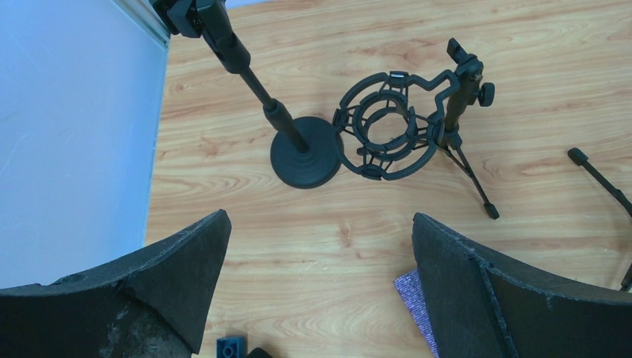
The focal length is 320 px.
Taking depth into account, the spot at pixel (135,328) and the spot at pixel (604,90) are 21.8 inches apart.
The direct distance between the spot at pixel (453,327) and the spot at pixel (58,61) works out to 22.0 inches.
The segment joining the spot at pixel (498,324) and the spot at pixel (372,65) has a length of 18.6 inches.
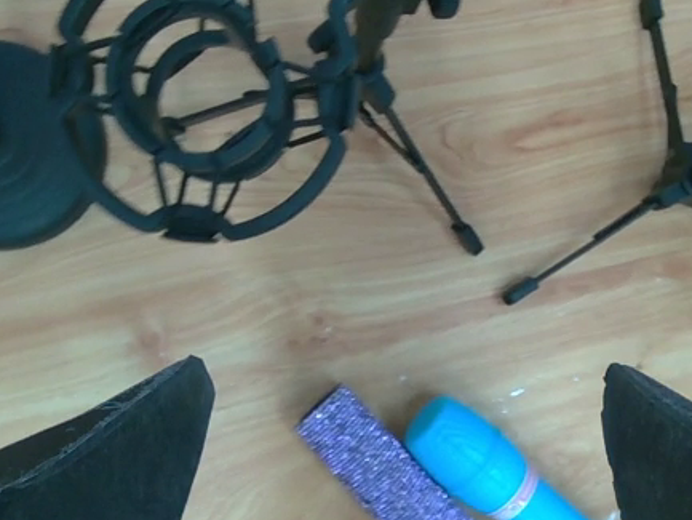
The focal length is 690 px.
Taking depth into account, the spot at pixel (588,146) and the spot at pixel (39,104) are 12.3 inches apart.
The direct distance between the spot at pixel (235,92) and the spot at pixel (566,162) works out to 7.9 inches.
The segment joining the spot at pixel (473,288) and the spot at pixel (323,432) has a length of 4.9 inches.
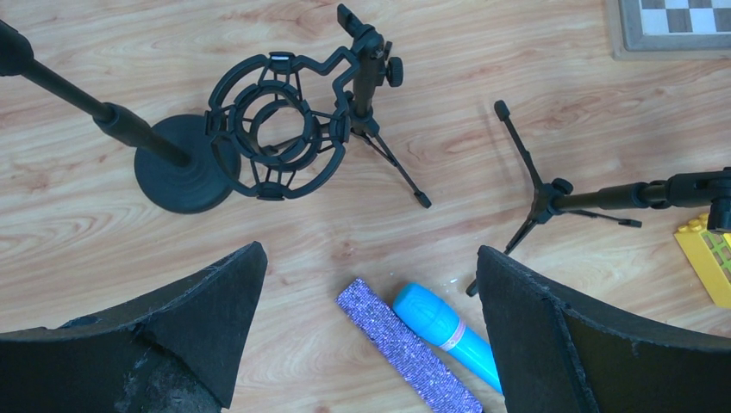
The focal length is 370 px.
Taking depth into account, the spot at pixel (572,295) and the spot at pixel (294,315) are 13.6 inches apart.
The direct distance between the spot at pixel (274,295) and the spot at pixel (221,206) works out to 4.5 inches.
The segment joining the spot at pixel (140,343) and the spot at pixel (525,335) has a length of 3.7 inches.
